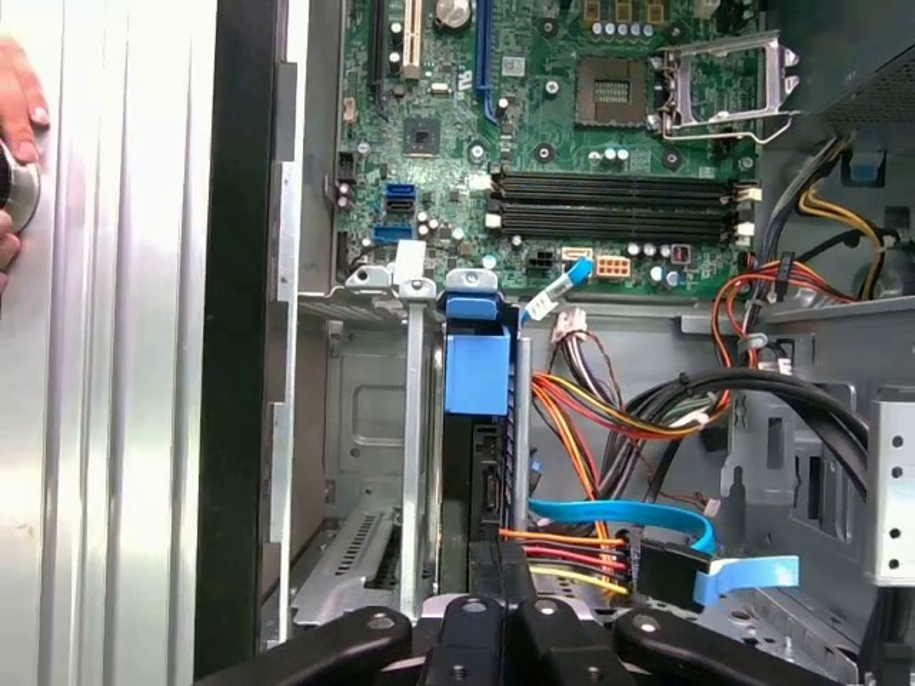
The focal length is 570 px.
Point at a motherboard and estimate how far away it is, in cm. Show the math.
Position in the image: (503, 143)
Edge pixels: (339, 141), (755, 149)
Apparent size = √((755 - 339)² + (149 - 141)²) = 416 px
True size ≈ 24.6 cm
Depth = focal length × true size / apparent size = 570 × 24.6 / 416 = 33.7 cm
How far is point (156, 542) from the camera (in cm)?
34.7
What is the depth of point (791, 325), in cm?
28.9
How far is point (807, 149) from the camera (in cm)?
33.8
